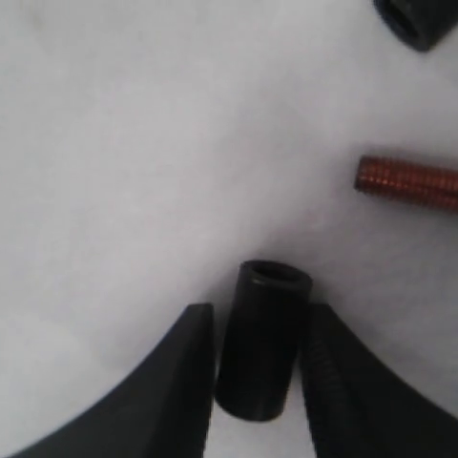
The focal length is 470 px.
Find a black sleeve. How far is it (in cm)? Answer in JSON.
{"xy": [264, 362], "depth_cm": 10.7}
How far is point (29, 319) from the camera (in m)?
0.128
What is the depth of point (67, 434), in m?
0.065
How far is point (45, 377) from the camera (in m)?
0.130
